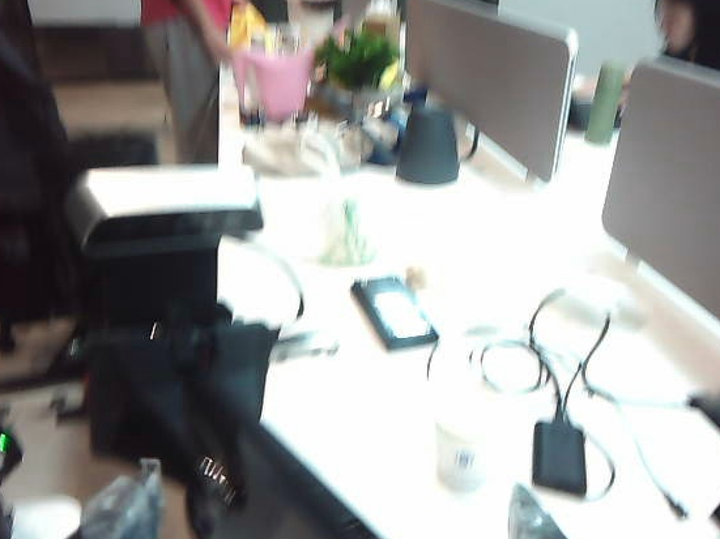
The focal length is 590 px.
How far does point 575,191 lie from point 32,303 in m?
1.37

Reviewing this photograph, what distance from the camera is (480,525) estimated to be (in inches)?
22.47

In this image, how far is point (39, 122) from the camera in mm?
1404

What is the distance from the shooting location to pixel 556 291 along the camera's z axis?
873 millimetres

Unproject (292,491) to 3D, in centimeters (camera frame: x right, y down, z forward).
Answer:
(-2.1, 6.8, 18.7)

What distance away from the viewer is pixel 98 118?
4.17 m

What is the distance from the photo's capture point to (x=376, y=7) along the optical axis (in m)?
2.26

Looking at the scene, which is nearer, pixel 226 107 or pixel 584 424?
pixel 584 424

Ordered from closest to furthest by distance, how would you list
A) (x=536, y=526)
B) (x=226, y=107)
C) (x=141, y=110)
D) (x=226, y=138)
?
(x=536, y=526) < (x=226, y=138) < (x=226, y=107) < (x=141, y=110)

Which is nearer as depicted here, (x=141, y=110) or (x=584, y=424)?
(x=584, y=424)

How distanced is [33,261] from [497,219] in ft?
3.73

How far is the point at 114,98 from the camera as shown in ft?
15.16

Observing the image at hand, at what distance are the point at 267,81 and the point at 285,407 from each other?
46.61 inches

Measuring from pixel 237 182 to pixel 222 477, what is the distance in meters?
0.12

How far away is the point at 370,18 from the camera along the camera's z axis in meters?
2.22

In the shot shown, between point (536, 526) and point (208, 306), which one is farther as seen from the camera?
point (208, 306)

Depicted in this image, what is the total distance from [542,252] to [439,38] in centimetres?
104.8

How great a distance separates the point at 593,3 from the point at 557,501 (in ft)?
11.94

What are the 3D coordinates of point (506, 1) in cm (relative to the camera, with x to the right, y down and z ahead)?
(97.1, -177.9, 387.3)

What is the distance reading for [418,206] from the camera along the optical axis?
1.24 meters

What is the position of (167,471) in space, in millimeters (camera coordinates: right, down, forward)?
(-79, 84, 253)

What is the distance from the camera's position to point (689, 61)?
1.85m

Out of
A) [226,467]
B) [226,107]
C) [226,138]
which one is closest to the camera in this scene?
[226,467]
